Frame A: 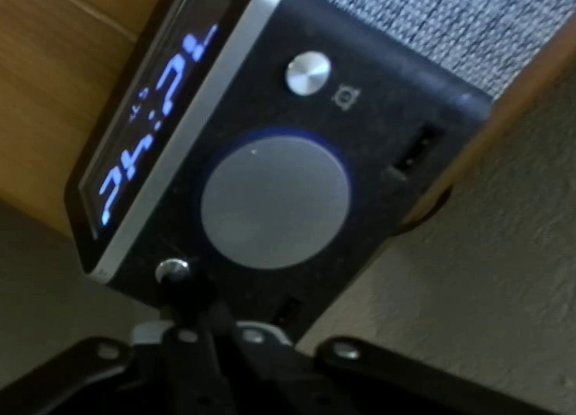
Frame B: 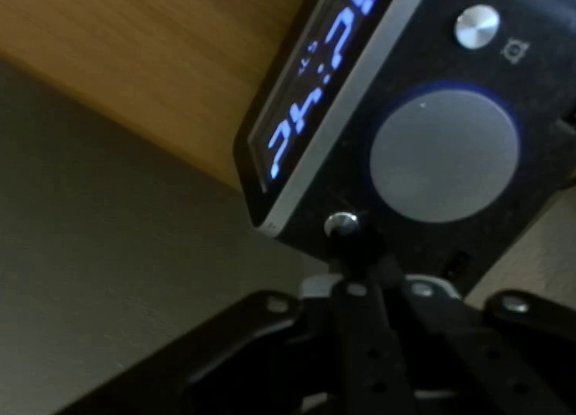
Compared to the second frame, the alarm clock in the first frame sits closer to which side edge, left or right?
left

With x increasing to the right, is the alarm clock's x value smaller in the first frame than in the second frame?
yes

